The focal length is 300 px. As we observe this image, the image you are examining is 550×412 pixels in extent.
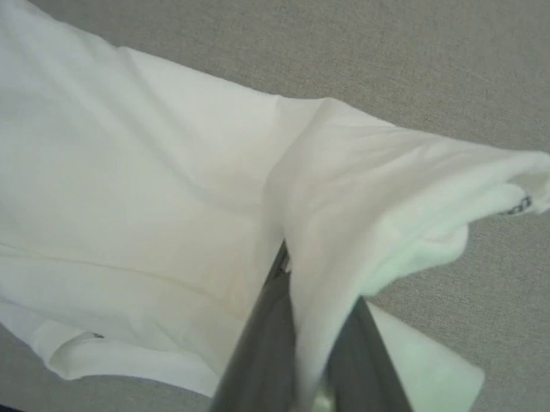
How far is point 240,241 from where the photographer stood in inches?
7.27

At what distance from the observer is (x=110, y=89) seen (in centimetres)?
18.3

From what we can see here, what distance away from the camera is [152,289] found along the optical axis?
0.176m

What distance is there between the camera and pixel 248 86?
0.207m

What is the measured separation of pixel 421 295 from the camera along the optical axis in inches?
7.91

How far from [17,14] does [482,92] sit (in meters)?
0.329

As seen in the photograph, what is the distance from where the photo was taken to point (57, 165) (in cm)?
17.9

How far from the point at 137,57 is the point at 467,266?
0.266 m

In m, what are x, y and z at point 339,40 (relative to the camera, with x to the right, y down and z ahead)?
(0.049, -0.125, 0.218)

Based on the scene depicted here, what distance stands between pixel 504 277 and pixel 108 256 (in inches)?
10.90

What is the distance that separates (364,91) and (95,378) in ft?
0.881

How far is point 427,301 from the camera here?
7.93 inches

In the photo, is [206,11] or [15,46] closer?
[15,46]

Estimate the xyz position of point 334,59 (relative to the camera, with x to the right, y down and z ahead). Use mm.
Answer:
(44, -109, 215)

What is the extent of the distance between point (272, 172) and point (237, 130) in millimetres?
36

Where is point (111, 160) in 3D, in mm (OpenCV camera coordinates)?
(-97, -27, 183)

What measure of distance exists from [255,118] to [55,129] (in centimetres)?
11.8

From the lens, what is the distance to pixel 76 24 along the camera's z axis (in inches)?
8.02

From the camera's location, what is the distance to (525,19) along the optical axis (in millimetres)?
243

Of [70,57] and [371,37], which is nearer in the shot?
[70,57]

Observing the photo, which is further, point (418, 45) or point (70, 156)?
point (418, 45)
